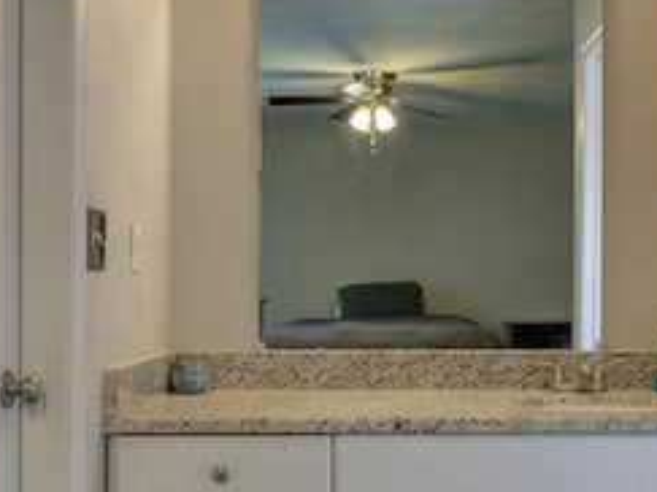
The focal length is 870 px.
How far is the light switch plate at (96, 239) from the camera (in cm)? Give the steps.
Edge pixels: (96, 207), (96, 272)
Physical size ≈ 13.0 cm
Size in pixels = 272 − 207 = 65 px
Distance = focal length × physical size / size in pixels = 870 × 13.0 / 65 = 174.0 cm
